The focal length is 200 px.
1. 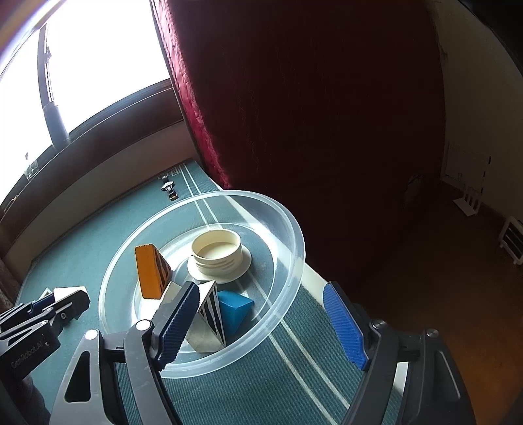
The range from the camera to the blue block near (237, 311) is 14.7 centimeters.
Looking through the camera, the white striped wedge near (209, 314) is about 13.2 centimeters away.
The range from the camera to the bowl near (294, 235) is 17.1 centimeters.
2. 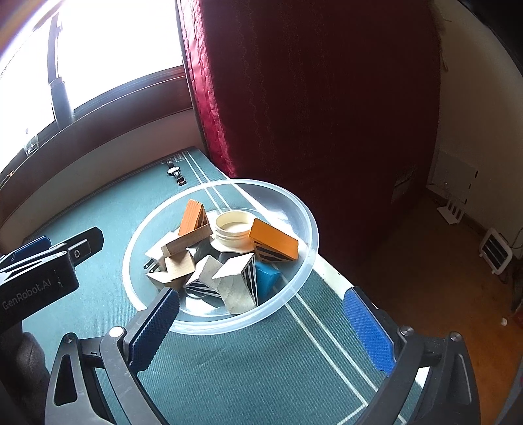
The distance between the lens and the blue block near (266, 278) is 18.9 centimeters.
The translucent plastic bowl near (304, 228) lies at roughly 21.7 centimeters from the camera.
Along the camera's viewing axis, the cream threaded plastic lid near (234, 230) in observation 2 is 23.1 centimeters out.
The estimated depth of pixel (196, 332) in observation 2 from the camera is 13.4 centimeters.
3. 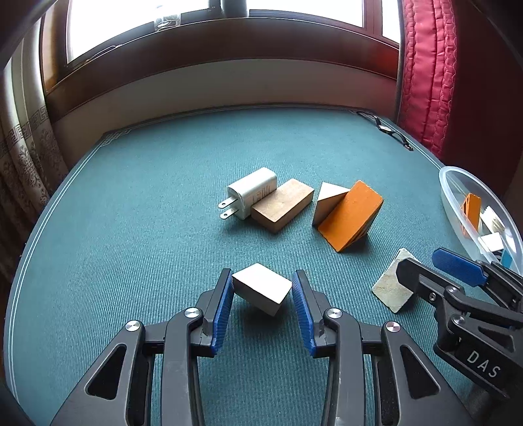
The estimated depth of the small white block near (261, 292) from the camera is 10.2 centimeters.
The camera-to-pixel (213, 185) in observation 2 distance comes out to 29.6 centimeters.
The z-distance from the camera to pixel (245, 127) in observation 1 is 33.4 centimeters.
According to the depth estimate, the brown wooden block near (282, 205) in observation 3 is 17.3 centimeters from the camera.
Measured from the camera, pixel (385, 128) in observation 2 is 57.1 centimeters away.
